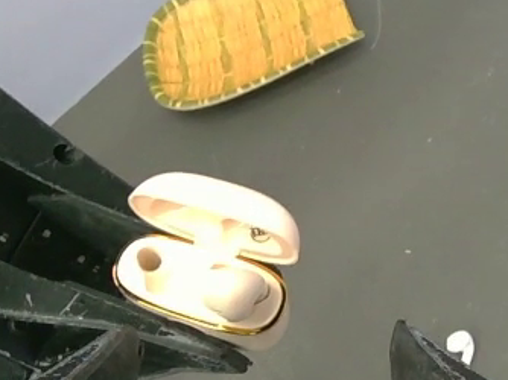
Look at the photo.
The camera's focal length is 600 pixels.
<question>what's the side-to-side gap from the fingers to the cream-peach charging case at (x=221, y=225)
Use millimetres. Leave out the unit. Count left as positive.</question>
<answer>13</answer>
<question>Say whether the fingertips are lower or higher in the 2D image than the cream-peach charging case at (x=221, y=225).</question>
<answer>lower</answer>
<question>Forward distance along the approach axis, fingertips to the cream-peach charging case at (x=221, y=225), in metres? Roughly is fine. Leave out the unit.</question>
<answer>0.04</answer>
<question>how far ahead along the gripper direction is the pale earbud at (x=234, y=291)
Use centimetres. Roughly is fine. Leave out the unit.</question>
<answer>2</answer>
